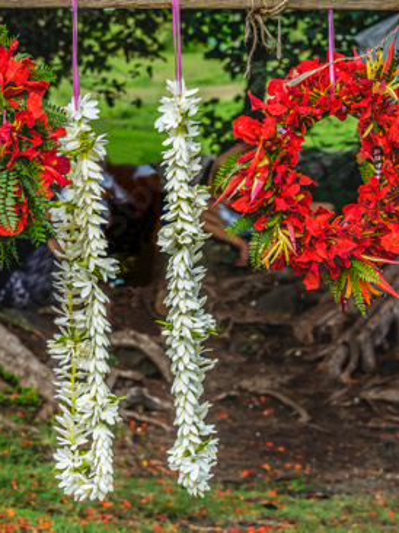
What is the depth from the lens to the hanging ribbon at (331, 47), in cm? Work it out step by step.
Edges: (330, 9), (332, 97)
Real size across the view: about 35.0 cm
Size in the image = sqrt((332 - 330)^2 + (97 - 9)^2) = 88 px
Focal length: about 1780 px
Distance = focal length * real size / size in the image = 1780 * 35.0 / 88 = 708.0 cm
